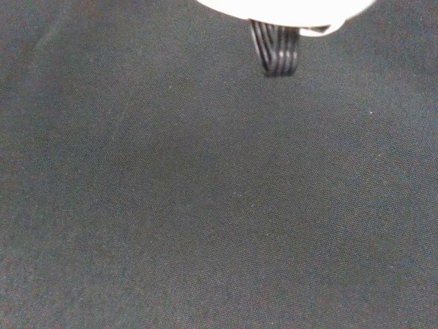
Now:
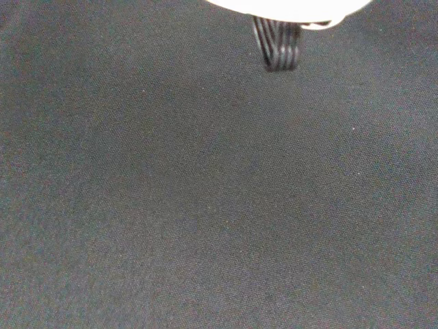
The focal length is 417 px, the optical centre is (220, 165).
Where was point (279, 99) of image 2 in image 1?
[295, 88]
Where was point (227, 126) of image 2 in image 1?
[247, 115]
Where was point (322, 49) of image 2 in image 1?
[333, 41]
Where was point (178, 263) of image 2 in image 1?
[206, 244]
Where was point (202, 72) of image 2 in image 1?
[222, 68]
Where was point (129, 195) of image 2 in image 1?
[158, 181]
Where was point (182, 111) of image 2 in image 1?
[205, 103]
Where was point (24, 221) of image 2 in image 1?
[61, 208]
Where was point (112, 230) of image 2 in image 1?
[142, 214]
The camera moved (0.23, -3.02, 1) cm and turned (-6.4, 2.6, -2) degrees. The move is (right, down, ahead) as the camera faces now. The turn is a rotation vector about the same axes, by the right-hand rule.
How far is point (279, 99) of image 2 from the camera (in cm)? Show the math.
Match in image 1: (295, 88)
Lens distortion: small
Without the rotation = (295, 88) rotated by (6.4, -2.6, 2) degrees = (281, 42)
Parallax in y = 42 - 99 = -57 px
Pixels from centre = 42 - 165 = -123 px
Depth = (focal length * move down - pixels from centre * move ahead) / parallax = (417 * (-3.02) - (-123) * 1) / (-57) = (-1259.34 - (-123)) / (-57) = -1136.34 / (-57) = 19.9 cm
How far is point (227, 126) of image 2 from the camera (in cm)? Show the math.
Match in image 1: (247, 115)
Lens distortion: small
Without the rotation = (247, 115) rotated by (6.4, -2.6, 2) degrees = (231, 68)
Parallax in y = 68 - 126 = -58 px
Pixels from centre = 68 - 165 = -97 px
Depth = (focal length * move down - pixels from centre * move ahead) / parallax = (417 * (-3.02) - (-97) * 1) / (-58) = (-1259.34 - (-97)) / (-58) = -1162.34 / (-58) = 20.0 cm
